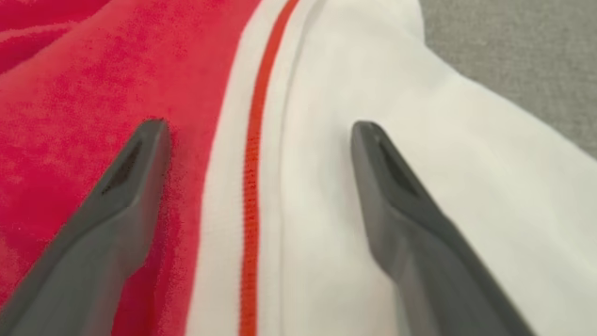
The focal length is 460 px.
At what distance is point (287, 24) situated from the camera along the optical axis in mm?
131

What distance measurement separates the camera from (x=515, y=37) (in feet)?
0.56

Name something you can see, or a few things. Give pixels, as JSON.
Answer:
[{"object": "garment", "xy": [40, 95]}]

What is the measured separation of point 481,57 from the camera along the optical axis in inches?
6.45

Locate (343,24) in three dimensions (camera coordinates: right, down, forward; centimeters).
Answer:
(1.4, -4.4, 13.9)

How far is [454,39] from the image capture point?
169 mm

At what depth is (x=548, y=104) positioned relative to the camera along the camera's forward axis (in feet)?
0.50

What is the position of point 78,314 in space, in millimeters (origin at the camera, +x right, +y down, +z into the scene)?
(-31, 21, 65)

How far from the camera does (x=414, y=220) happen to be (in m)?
0.08

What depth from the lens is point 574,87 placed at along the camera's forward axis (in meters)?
0.16

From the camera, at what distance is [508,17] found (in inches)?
7.00
